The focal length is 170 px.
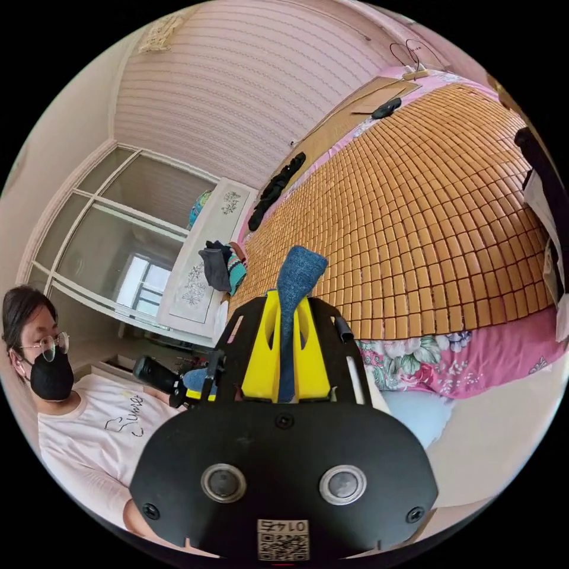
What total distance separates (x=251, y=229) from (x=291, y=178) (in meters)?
0.539

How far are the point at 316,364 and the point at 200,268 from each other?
5.290 ft

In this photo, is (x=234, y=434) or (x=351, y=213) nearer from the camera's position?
(x=234, y=434)

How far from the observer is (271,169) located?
1.666m

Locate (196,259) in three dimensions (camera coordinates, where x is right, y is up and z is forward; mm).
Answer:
(-850, 299, 1434)

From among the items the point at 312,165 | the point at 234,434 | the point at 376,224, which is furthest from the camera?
the point at 312,165

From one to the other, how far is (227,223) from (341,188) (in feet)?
4.895

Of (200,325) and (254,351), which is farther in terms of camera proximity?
(200,325)

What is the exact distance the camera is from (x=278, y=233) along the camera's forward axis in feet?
2.783

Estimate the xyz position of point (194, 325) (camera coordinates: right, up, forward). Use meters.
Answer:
(-0.800, -0.292, 1.316)

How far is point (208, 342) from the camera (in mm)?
1373

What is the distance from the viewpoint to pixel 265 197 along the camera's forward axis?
1237mm

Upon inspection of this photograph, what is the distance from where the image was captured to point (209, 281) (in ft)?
3.845

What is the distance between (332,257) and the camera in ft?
1.436

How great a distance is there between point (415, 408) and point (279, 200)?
1233mm

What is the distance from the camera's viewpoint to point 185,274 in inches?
53.61

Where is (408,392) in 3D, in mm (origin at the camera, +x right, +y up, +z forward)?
(194, -161, 194)

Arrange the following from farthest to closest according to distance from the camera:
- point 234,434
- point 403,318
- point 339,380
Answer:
point 403,318 → point 339,380 → point 234,434

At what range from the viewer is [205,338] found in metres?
1.369

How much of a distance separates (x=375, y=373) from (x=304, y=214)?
63.0cm

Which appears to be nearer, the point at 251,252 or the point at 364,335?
the point at 364,335

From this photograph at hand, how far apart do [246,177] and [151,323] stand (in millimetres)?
1953

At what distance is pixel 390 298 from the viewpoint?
269mm
